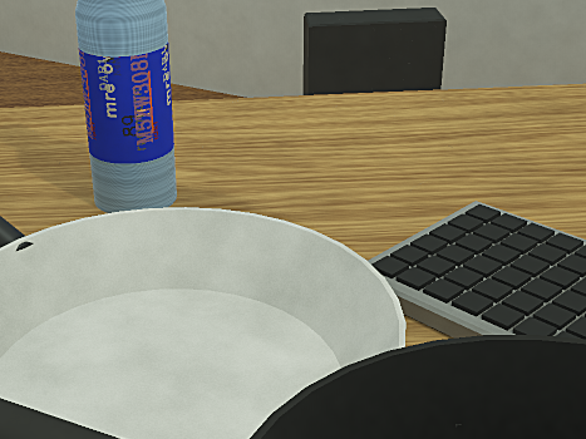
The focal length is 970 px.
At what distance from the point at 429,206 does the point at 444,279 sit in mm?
125

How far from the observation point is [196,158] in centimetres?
75.5

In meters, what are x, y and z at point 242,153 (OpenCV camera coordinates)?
(-0.040, -0.052, 0.764)

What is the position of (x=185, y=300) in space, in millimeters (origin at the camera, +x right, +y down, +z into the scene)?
(-63, 47, 561)

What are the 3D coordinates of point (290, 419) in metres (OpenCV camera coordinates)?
(-0.001, 0.063, 0.302)

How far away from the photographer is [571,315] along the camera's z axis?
53.0 centimetres

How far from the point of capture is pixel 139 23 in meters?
0.609

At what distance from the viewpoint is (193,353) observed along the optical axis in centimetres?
51.4

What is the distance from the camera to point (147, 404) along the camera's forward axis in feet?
1.557

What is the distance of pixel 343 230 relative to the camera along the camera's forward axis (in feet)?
2.135

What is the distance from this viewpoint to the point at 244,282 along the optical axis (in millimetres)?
566

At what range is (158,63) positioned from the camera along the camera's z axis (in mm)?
631

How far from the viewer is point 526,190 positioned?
70.6 cm
